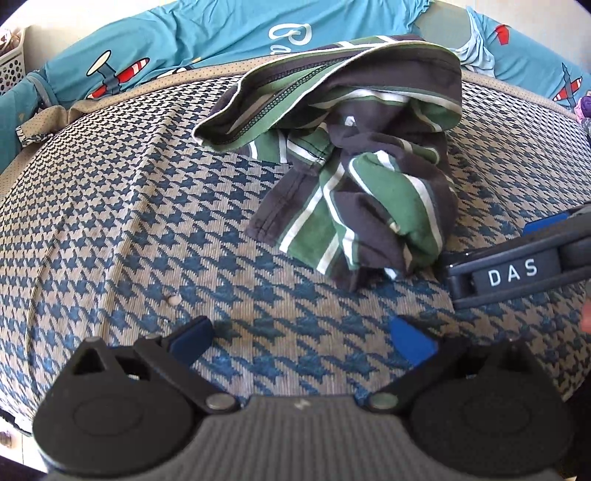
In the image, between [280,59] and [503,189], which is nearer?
[280,59]

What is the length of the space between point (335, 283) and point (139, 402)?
12.8 cm

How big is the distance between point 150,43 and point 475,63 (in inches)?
25.74

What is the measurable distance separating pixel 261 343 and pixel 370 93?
0.552ft

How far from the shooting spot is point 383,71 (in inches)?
5.70

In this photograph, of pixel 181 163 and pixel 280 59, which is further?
pixel 181 163

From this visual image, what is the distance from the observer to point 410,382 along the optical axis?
0.223 ft

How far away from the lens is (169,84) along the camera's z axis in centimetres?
38.3

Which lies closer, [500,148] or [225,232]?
[225,232]

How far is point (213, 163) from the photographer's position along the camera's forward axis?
9.63 inches

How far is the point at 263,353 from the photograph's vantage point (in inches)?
5.63

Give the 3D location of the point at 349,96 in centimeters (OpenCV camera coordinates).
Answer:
(3.3, -10.8, 16.3)

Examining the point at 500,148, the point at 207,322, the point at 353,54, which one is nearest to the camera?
the point at 207,322

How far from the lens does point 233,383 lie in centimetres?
13.4

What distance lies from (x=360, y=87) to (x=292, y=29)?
1.218 ft

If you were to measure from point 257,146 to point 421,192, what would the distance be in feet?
0.505

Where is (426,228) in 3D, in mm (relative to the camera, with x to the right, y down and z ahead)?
(73, -16, 150)

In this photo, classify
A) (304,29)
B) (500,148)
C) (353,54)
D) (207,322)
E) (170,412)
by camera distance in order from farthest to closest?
1. (304,29)
2. (500,148)
3. (353,54)
4. (207,322)
5. (170,412)

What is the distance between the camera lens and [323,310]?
6.11 inches

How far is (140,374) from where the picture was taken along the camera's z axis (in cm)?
8.1

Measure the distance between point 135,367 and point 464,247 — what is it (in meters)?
0.212

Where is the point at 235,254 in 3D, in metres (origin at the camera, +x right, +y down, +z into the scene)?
(-0.044, -0.001, 0.181)

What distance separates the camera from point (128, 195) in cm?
22.1
